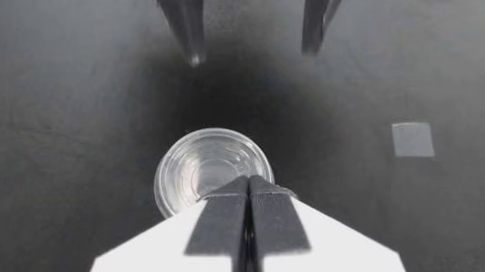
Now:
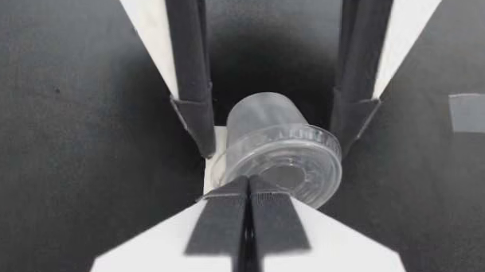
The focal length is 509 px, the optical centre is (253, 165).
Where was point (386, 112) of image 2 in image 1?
[336, 140]
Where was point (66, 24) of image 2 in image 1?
[56, 68]
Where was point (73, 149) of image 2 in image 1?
[62, 177]
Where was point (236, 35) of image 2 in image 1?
[205, 75]
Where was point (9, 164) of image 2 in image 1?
[5, 191]
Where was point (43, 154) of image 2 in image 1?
[35, 182]
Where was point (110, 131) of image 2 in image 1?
[94, 161]
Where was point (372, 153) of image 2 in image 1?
[325, 176]
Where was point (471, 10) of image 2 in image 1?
[411, 51]
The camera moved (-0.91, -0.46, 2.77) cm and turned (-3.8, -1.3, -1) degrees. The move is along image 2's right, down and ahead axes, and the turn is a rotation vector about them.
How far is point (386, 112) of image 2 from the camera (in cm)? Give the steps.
Same point in image 1: (336, 140)
Lens distortion: small
Corrected for the turn = (336, 140) rotated by (3.8, 1.3, 1) degrees = (349, 107)
Shift in x = 349 - 386 = -37 px
Pixels from centre = 349 - 253 = 96 px
Depth = (focal length × move right - pixels from centre × move ahead) / shift = (509 × (-0.91) - 96 × 2.77) / (-37) = (-463.19 - 265.92) / (-37) = -729.11 / (-37) = 19.7 cm
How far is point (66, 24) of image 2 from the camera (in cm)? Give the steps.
Same point in image 1: (56, 68)
Lens distortion: small
Corrected for the turn = (56, 68) rotated by (3.8, 1.3, 1) degrees = (68, 30)
Shift in y = 30 - 24 = 6 px, too small to triangulate
Depth by eye ≈ 21.4 cm
